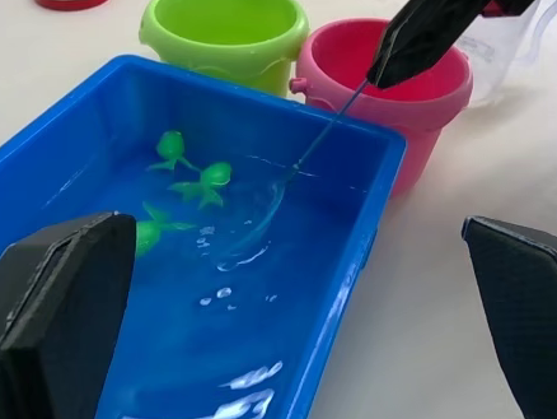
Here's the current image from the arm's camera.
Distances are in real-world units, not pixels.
The vector from point (93, 280) to point (534, 236) has a length of 0.07 m.
Between point (93, 280) and point (260, 335), the one more in the foreground is point (93, 280).
Along the optical axis, point (425, 54) is offset behind point (69, 305) by 0.20 m.
Measured from the camera, the farther of point (299, 82) and point (534, 236) is point (299, 82).
Point (196, 186) sits 0.33 m from the camera.
The straight-line distance between point (425, 54) and point (299, 82) is 0.09 m.
